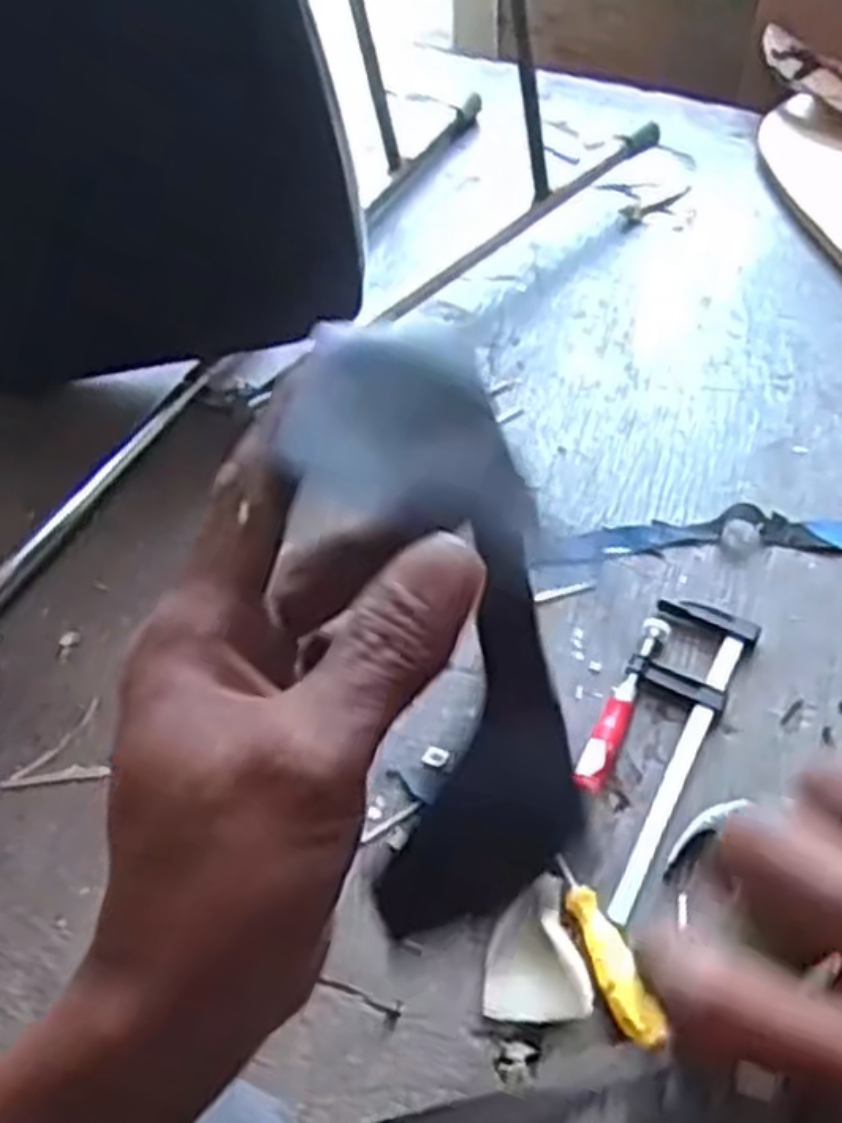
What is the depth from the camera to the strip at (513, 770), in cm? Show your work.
Opposite edges: (367, 329), (495, 914)
True span across the view ≈ 15.4 cm
Span in pixels = sqrt((495 - 367)^2 + (914 - 329)^2) = 599 px
Focal length ≈ 1080 px
Depth = focal length * true span / span in pixels = 1080 * 15.4 / 599 = 27.8 cm
